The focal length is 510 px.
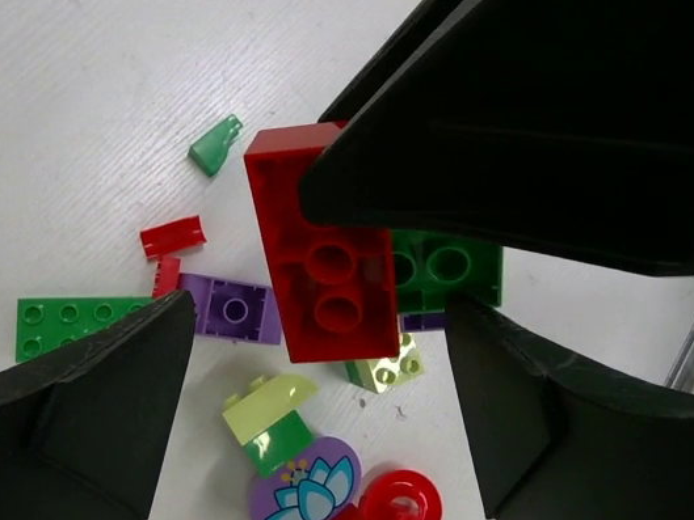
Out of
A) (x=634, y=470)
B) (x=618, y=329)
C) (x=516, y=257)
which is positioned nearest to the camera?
(x=634, y=470)

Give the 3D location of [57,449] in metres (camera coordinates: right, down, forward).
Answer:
(-0.045, 0.029, 0.078)

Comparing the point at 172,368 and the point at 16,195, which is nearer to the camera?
the point at 172,368

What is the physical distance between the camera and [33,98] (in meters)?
0.262

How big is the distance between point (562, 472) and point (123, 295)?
24.9 centimetres

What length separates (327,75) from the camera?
32.6 cm

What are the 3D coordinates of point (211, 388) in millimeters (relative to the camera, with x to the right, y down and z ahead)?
(-76, 72, 287)

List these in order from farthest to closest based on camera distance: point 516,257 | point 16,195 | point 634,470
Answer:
point 516,257
point 16,195
point 634,470

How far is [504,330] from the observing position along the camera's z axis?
0.356 ft

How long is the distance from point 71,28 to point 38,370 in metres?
0.253

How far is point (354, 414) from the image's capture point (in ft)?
1.046

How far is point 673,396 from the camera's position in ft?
0.245

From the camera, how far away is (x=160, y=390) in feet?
0.405

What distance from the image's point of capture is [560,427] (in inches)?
2.94

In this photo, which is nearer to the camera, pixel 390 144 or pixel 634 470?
pixel 634 470

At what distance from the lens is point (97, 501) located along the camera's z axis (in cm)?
9.1

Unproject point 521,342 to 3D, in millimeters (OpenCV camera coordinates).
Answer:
(34, 16, 102)

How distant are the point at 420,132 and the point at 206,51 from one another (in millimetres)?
243

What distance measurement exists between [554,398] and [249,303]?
0.714 ft

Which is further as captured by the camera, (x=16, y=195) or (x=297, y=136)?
(x=16, y=195)

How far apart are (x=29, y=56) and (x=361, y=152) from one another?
24.8 cm

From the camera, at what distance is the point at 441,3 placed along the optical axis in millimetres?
111

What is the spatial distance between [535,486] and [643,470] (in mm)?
32
